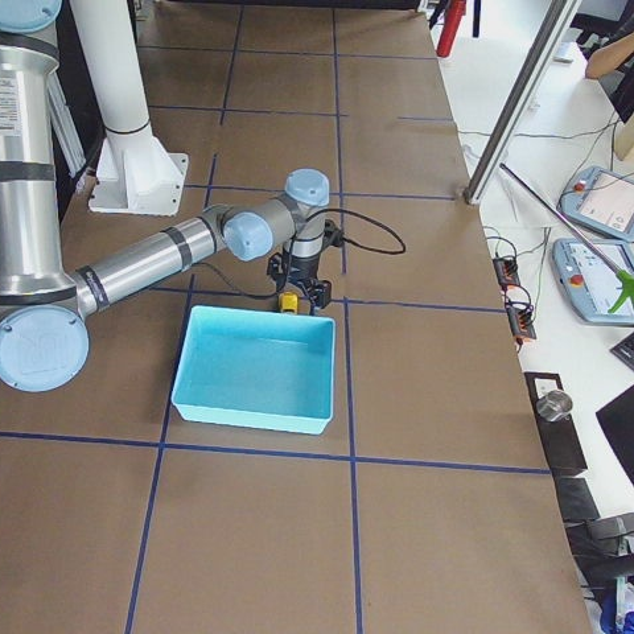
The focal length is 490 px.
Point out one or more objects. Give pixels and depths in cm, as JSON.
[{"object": "small metal cup", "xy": [555, 404], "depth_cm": 108.9}, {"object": "red fire extinguisher", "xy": [453, 19], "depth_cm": 200.5}, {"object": "orange black connector box", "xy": [506, 268], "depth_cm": 138.3}]
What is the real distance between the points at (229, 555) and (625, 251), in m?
1.403
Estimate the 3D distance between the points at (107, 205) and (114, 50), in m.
0.436
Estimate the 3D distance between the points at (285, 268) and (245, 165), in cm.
69.9
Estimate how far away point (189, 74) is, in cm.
185.0
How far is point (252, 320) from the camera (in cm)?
112.4
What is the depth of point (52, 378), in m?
0.623
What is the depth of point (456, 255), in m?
1.324
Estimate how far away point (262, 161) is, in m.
1.559
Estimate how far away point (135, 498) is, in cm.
96.3
